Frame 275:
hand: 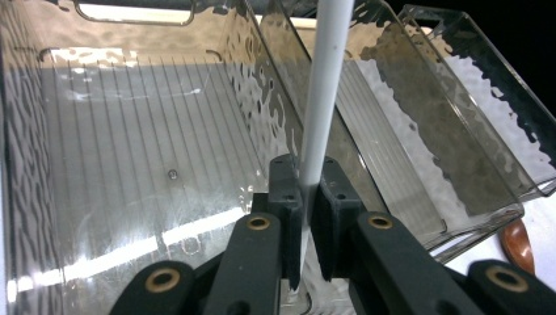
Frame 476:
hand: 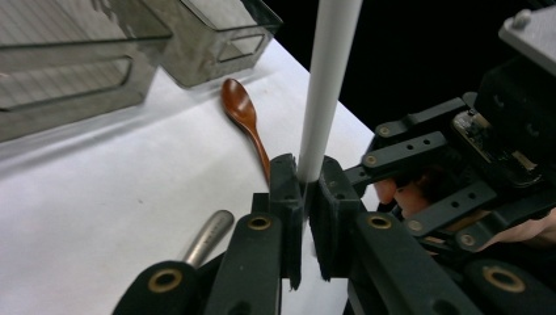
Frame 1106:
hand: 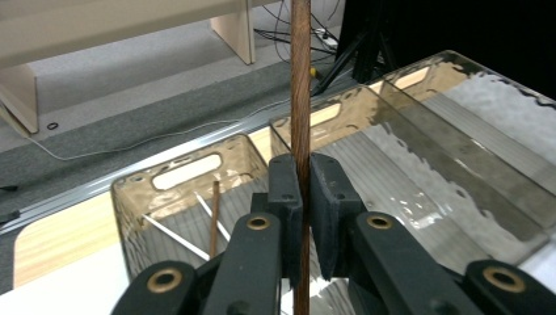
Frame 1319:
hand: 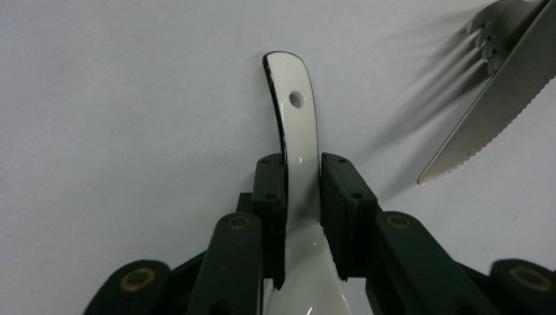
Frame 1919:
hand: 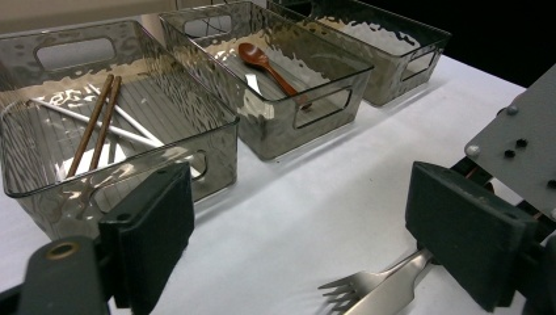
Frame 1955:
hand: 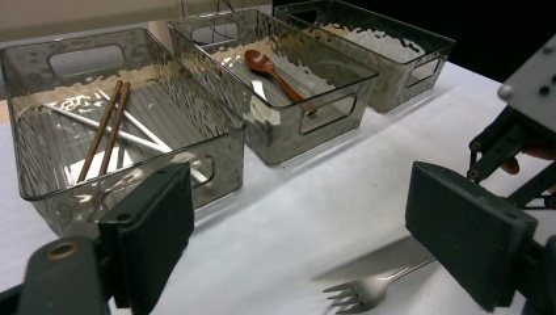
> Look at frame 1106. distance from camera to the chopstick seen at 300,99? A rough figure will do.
That's 9 centimetres.
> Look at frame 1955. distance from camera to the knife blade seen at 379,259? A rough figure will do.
Somewhere near 24 centimetres.
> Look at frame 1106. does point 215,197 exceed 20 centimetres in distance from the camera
Yes
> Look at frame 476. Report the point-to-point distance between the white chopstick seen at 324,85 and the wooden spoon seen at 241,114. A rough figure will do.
25 centimetres
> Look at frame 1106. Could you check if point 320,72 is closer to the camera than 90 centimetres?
No
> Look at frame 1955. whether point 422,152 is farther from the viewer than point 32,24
No
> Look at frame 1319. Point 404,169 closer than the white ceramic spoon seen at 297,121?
No
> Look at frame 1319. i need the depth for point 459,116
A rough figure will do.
That's 12 centimetres.
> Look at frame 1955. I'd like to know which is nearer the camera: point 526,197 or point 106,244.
Point 106,244 is nearer the lens.
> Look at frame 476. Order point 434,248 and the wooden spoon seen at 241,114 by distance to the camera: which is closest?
The closer one is point 434,248.
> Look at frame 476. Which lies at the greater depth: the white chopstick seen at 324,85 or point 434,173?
Point 434,173, I'd say.
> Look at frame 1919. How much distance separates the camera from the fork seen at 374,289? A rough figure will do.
It's 21 centimetres away.
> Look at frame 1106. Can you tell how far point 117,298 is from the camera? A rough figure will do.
29 centimetres, roughly.
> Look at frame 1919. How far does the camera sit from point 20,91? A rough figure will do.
The camera is 34 centimetres from point 20,91.
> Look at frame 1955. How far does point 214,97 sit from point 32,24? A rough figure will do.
About 151 centimetres apart.
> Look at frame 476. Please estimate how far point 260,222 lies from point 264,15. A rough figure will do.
Straight line: 37 centimetres.
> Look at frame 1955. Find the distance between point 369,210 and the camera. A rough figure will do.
Looks like 28 centimetres.
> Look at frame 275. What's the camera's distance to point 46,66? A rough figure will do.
22 centimetres or so.
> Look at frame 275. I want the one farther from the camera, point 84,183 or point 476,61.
Point 476,61 is further away.
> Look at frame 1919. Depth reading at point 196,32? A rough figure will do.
The camera is 44 centimetres from point 196,32.
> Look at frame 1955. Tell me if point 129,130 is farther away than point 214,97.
Yes
